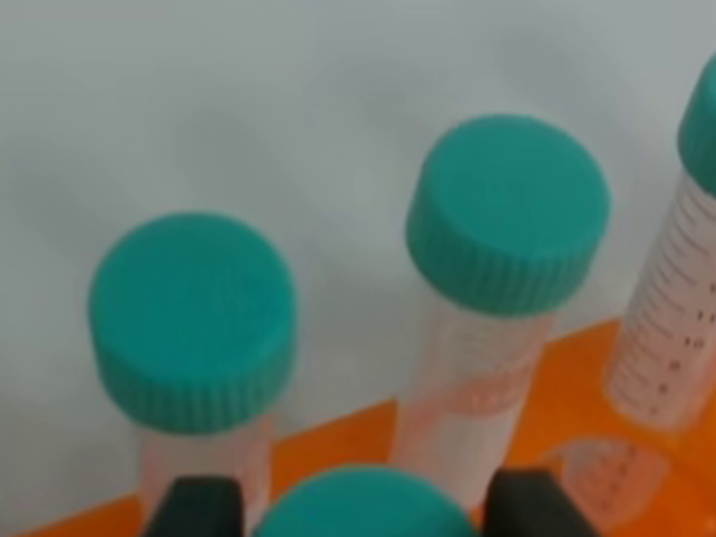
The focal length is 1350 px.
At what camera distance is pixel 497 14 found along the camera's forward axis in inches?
13.20

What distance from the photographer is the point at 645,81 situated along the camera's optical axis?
12.68 inches

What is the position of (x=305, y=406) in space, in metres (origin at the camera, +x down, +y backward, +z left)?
(0.026, -0.257, 0.010)

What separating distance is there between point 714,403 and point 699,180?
0.215 ft

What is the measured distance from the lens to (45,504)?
0.24m

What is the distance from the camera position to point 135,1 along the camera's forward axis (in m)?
0.33

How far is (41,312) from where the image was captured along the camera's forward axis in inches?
10.53

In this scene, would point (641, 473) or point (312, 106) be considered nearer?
point (641, 473)

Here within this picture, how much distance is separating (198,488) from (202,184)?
0.18 metres

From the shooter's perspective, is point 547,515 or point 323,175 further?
point 323,175

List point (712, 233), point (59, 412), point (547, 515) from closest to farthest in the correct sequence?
point (547, 515) < point (712, 233) < point (59, 412)

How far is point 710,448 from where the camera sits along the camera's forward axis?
0.22m

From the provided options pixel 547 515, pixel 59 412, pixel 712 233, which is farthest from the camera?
pixel 59 412

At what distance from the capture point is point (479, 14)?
0.34 meters

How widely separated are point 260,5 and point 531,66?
68 millimetres

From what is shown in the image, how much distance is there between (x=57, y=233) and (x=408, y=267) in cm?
7.3

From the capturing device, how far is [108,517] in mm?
193

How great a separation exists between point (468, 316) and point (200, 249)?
1.30 inches

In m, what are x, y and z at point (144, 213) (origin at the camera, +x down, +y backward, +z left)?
(-0.012, -0.286, 0.045)

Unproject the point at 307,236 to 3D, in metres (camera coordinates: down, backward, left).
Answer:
(-0.007, -0.285, 0.011)

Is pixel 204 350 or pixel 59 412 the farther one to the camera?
pixel 59 412

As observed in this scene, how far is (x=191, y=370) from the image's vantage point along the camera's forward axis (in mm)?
132

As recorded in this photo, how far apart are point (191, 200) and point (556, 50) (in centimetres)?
10.0
